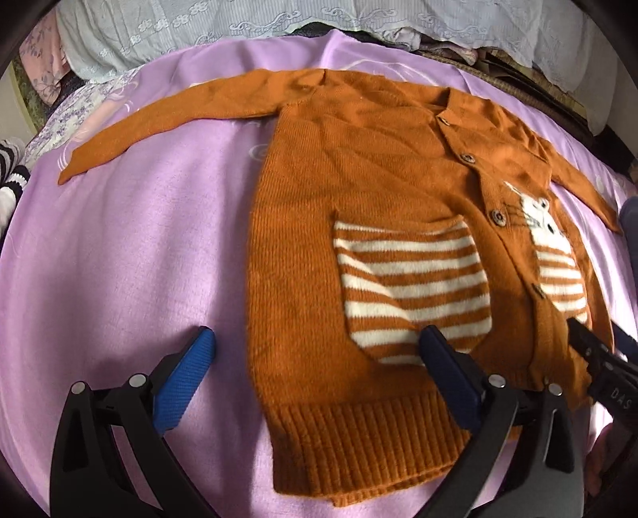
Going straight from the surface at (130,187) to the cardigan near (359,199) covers 17 cm.
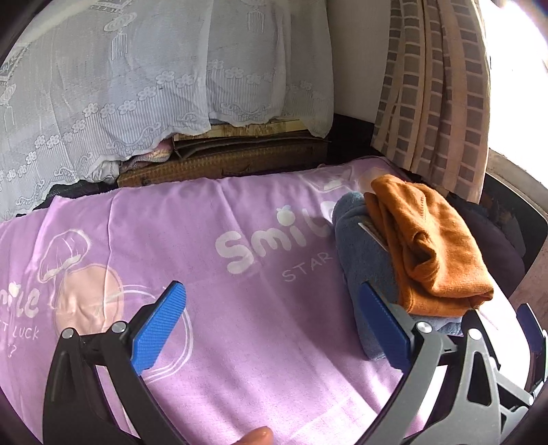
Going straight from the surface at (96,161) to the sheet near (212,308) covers 54 cm.
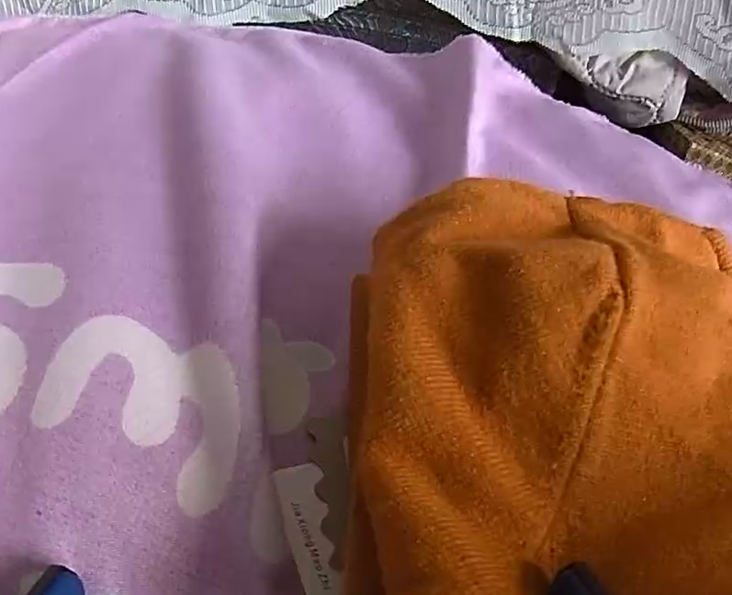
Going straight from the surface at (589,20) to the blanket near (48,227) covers 42 cm.
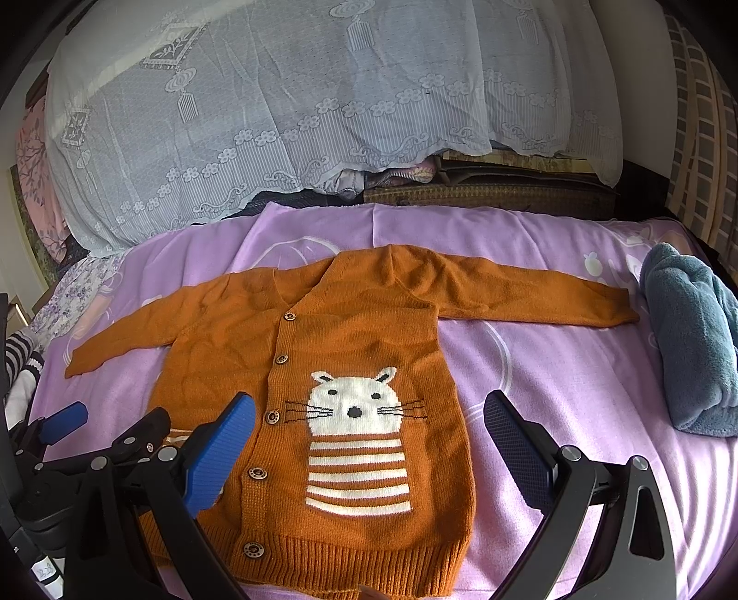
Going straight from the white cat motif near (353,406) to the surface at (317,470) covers 6 cm.
